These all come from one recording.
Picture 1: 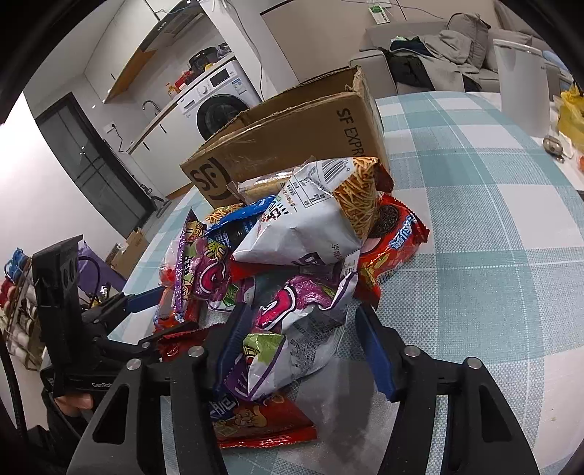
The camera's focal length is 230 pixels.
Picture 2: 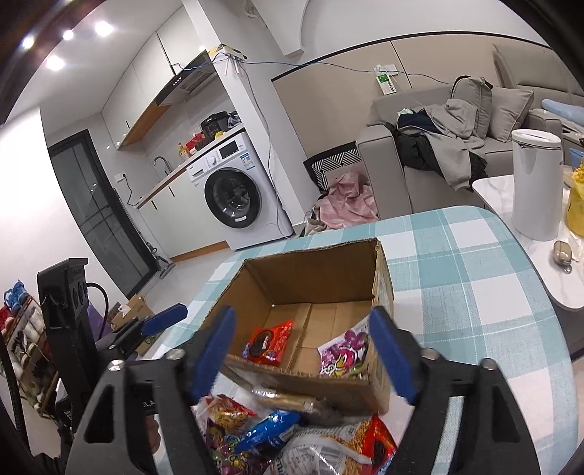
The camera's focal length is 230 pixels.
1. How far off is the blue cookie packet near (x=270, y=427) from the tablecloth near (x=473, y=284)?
About 11.4 in
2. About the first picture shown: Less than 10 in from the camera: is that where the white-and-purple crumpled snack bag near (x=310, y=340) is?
Yes
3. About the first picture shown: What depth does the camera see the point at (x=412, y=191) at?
About 7.1 in
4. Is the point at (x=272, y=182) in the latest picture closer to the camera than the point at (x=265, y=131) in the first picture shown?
No
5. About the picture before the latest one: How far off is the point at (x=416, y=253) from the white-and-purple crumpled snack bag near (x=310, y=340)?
About 3.7 in
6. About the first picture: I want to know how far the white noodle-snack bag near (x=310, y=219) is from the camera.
About 3.8 in
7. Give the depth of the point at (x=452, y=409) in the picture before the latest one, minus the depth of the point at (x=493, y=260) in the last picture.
-7.6 in
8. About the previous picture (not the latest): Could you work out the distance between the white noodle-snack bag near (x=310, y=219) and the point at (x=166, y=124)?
About 86.7 in
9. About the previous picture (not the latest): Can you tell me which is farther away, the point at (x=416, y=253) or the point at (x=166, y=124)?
The point at (x=166, y=124)
